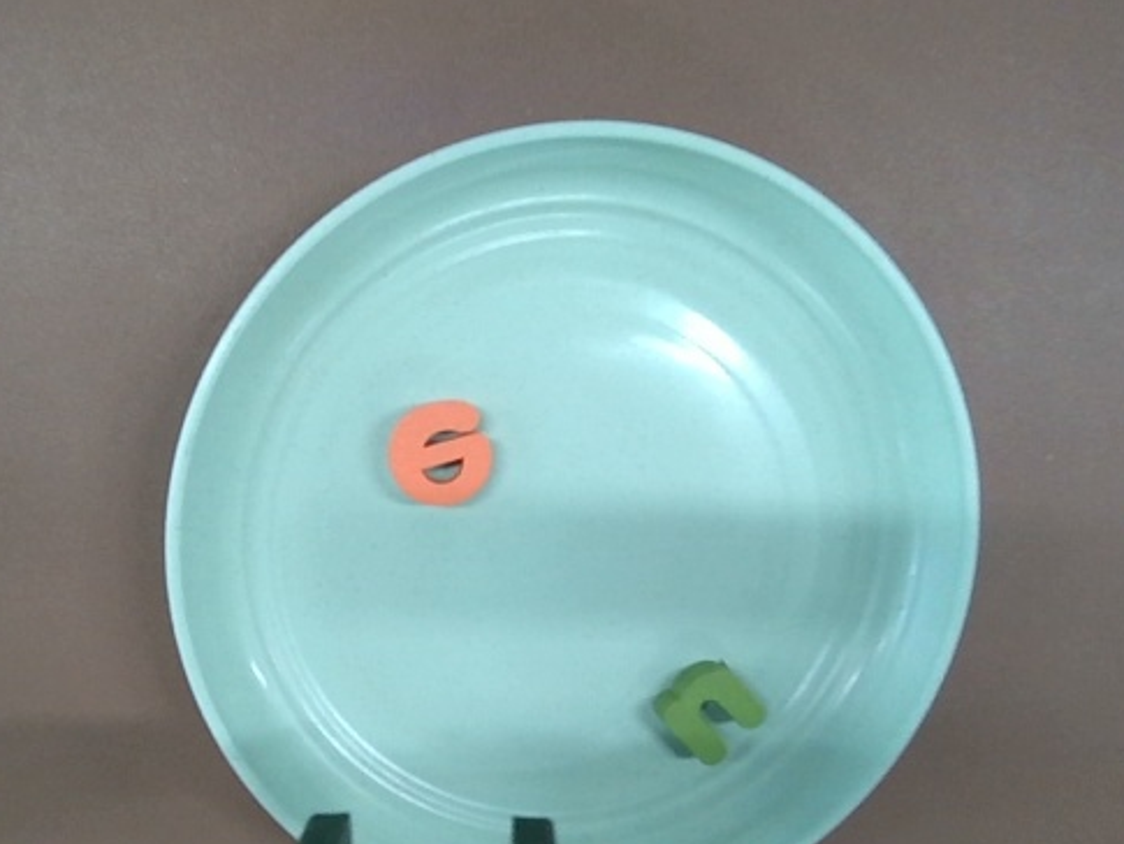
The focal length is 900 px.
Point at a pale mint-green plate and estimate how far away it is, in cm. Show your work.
Location: (712, 386)
Endpoints: (168, 525), (976, 525)
Span in pixels = 976 − 168 = 808 px
True span ≈ 19.8 cm
Distance from the camera = focal length × true span ÷ span in pixels = 900 × 19.8 ÷ 808 = 22.1 cm
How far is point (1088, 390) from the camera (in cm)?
25.0
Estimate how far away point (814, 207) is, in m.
0.21
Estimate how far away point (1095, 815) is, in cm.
27.6
